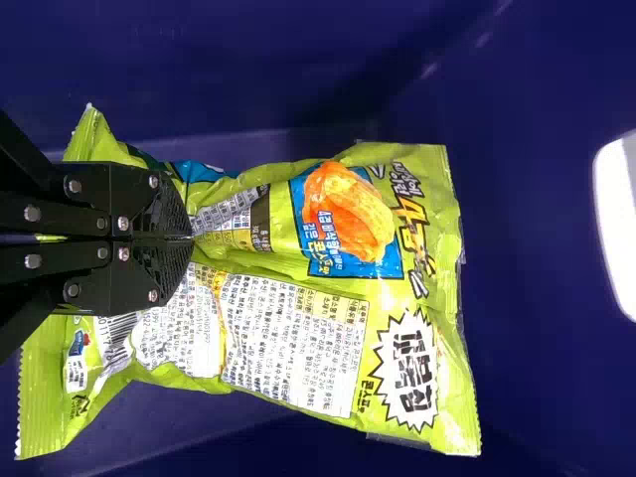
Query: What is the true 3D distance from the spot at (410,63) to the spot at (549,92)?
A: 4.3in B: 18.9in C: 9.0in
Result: A
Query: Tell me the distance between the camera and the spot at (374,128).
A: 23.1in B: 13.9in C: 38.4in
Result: B
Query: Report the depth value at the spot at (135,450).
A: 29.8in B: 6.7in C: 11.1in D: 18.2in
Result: C
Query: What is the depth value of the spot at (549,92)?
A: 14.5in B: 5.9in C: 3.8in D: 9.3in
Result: D
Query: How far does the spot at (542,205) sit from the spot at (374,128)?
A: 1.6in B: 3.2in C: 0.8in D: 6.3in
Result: D
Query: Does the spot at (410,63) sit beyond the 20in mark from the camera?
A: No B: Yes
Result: A
